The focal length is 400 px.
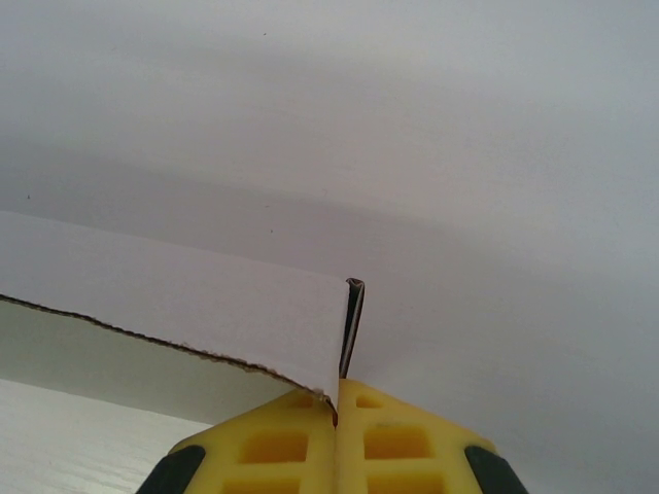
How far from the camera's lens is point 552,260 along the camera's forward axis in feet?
0.654

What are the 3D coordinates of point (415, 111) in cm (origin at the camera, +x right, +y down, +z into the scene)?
(4.8, -7.7, 22.8)

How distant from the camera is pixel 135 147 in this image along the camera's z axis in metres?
0.229

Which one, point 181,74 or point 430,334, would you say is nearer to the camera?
point 430,334

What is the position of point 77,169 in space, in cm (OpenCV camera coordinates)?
(-14.4, -4.4, 22.7)

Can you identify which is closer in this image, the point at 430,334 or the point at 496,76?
the point at 430,334

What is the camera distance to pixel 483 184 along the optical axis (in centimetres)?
21.3

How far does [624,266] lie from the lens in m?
0.197

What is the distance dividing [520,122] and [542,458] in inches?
6.67

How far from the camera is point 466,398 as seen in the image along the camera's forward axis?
0.183 m

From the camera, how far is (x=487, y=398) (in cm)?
18.2

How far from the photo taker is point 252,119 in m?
0.231

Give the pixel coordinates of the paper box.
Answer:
(185, 298)

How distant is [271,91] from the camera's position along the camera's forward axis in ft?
0.775

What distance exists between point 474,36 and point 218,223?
0.617 ft

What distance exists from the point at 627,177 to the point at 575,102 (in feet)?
0.167

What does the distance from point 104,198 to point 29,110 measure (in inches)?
3.22
